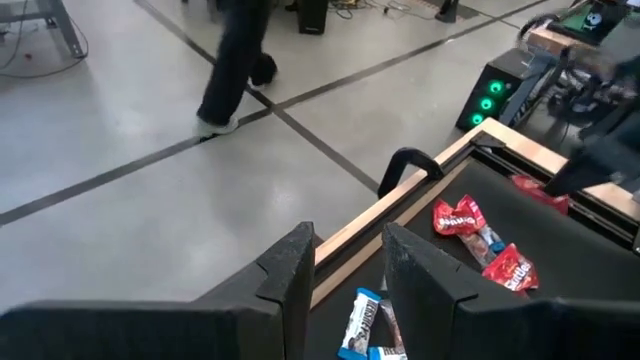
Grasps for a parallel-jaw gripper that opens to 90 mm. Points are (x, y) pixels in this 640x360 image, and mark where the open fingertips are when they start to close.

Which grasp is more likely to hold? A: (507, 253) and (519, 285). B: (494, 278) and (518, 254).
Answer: B

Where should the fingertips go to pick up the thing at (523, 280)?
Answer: [[490, 250], [537, 294]]

